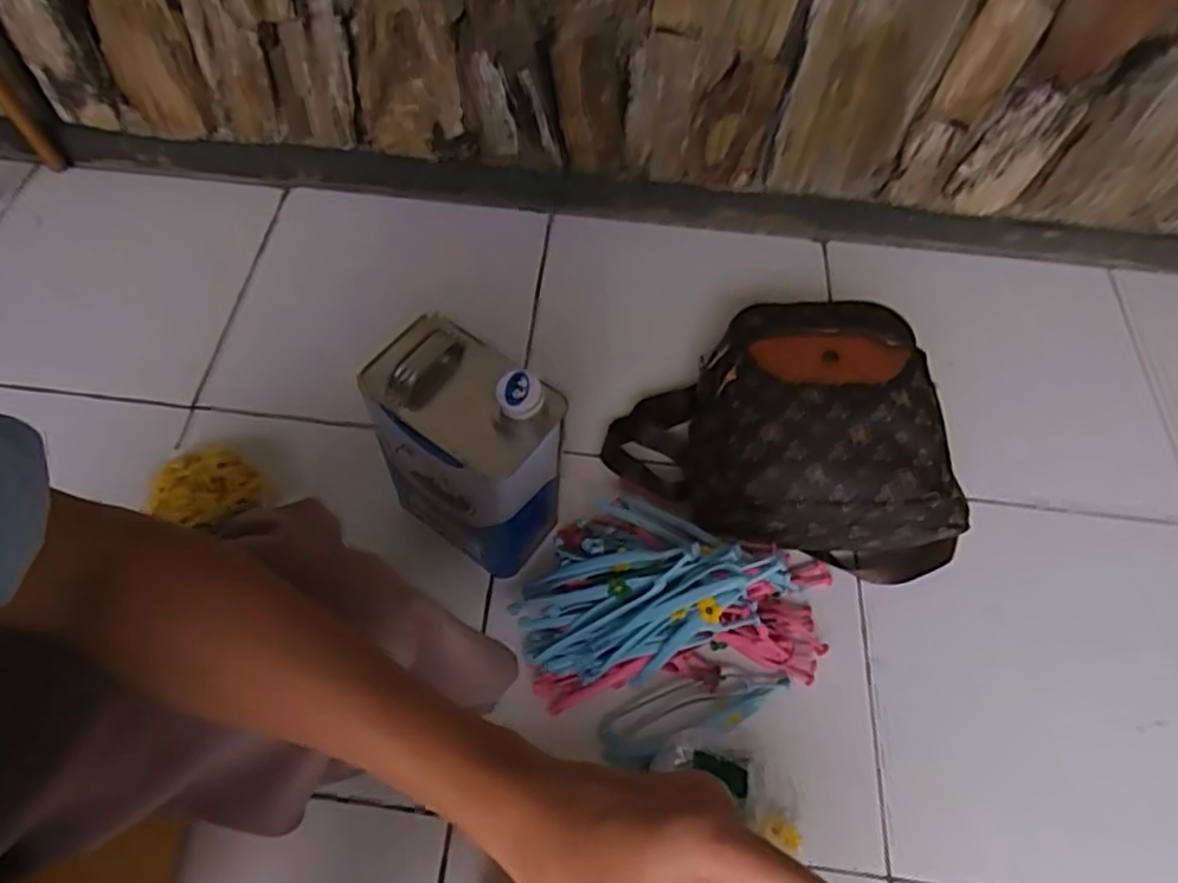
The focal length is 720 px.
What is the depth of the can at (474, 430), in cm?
70.7
